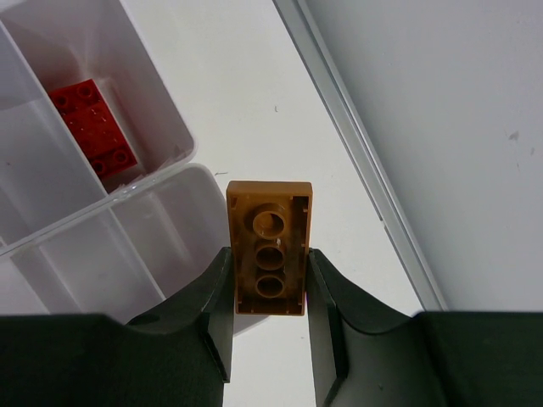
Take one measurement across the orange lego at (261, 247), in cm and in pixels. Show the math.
True span ≈ 3.1 cm
Edges: (231, 247), (308, 248)
Apparent span = √((308 − 231)² + (248 − 247)²) = 77 px
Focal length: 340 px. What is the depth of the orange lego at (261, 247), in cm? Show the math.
Depth = focal length × true span / apparent span = 340 × 3.1 / 77 = 13.7 cm
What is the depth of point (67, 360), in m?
0.03
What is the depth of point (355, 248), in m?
0.39
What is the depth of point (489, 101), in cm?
30.4
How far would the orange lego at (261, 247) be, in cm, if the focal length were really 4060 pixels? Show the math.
Depth = focal length × true span / apparent span = 4060 × 3.1 / 77 = 163.5 cm
